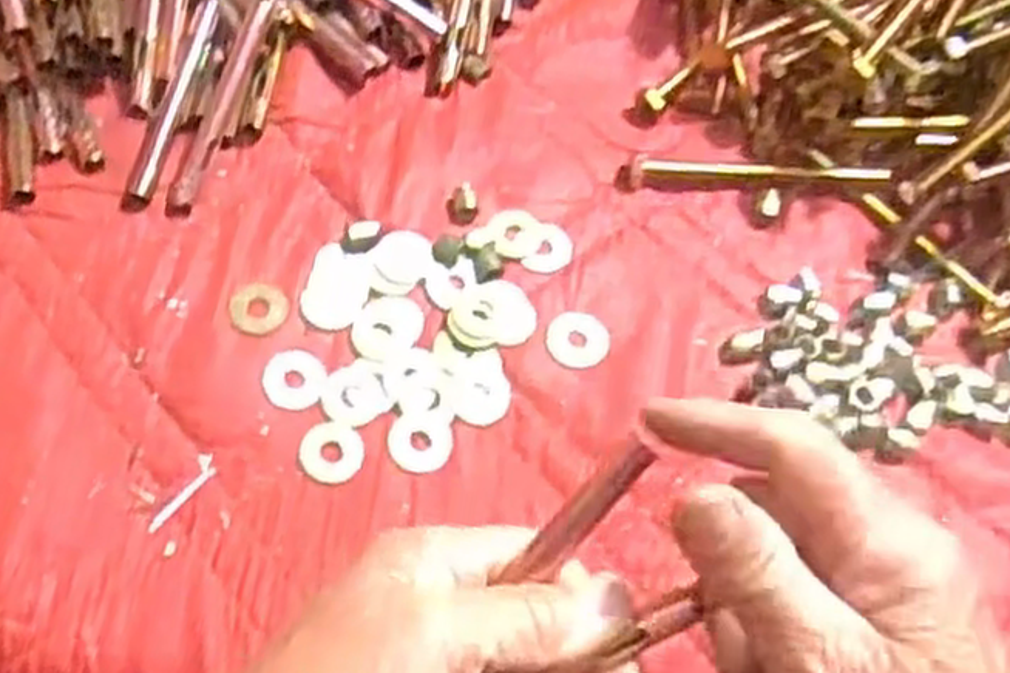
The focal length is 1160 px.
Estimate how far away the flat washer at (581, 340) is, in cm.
42.8
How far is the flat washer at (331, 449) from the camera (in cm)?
40.0
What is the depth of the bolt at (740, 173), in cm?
46.8
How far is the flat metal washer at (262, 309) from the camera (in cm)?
42.4
